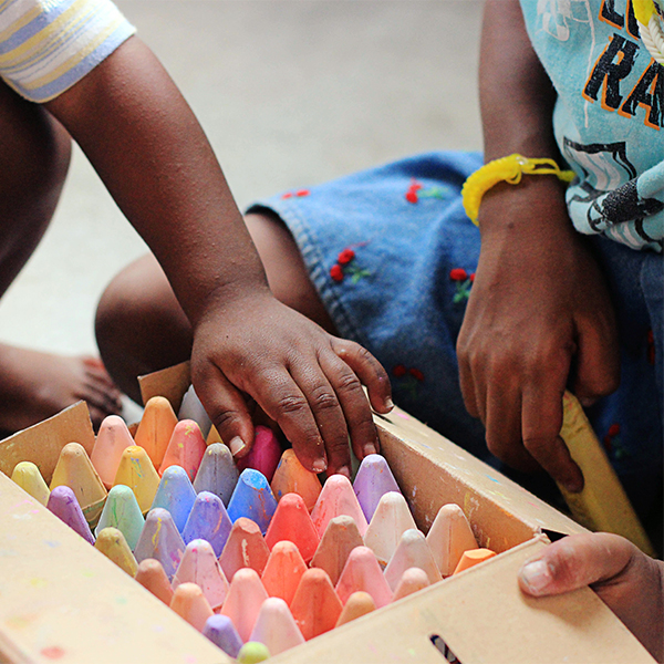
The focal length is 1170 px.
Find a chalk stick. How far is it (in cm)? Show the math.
Position in the image: (245, 601)
Opposite edges: (240, 637), (248, 568)
Span in the image = √((248 − 240)² + (637 − 568)²) = 69 px
Real span ≈ 2.9 cm
Depth = focal length × real span / span in the image = 1170 × 2.9 / 69 = 49.2 cm
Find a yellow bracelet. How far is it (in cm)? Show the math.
Position in the image: (506, 175)
Opposite edges: (462, 193), (554, 162)
Span in the image = √((554 − 462)² + (193 − 162)²) = 97 px
Real span ≈ 5.4 cm
Depth = focal length × real span / span in the image = 1170 × 5.4 / 97 = 65.1 cm
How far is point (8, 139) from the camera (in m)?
0.638
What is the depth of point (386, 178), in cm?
79.2
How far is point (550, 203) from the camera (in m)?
0.638
